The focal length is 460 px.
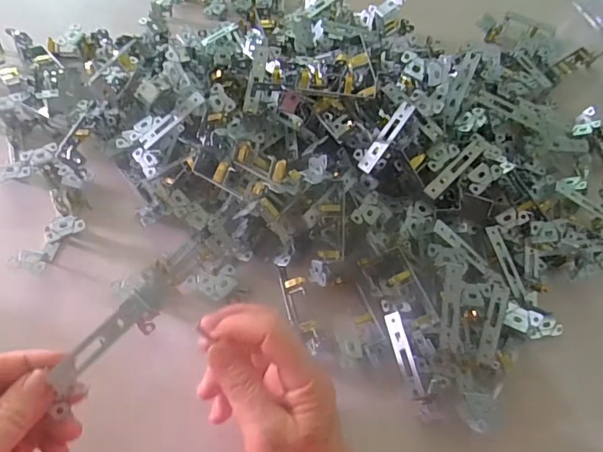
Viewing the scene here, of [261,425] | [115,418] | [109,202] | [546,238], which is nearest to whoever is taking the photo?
[261,425]

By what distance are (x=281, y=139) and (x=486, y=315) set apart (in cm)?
24.7

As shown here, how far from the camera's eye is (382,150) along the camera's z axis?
0.398 metres

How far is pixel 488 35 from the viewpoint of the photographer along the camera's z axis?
0.610m

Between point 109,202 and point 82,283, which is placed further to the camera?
point 109,202

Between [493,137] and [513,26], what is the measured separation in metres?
0.215

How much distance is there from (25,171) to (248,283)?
0.771 feet

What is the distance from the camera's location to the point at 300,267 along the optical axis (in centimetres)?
42.5

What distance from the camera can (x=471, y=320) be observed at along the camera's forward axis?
38.8 centimetres

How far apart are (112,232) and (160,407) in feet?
0.546

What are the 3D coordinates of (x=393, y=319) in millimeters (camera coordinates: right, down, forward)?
(76, 77, 381)

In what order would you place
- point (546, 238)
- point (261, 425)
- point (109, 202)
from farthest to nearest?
point (109, 202) → point (546, 238) → point (261, 425)

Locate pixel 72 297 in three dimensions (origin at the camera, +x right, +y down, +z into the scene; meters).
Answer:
(-0.193, 0.060, 0.391)

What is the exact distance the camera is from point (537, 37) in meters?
0.602

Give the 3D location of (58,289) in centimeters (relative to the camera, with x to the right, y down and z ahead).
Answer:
(-20.7, 5.4, 39.5)

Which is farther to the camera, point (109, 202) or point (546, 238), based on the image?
point (109, 202)

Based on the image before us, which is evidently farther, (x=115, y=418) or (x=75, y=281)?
(x=75, y=281)

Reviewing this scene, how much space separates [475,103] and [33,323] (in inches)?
17.44

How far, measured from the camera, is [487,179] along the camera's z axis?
1.343 feet

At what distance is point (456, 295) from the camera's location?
367 millimetres

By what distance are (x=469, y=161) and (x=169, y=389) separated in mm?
326

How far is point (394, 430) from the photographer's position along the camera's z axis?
1.218 feet

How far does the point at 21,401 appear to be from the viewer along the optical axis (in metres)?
0.268
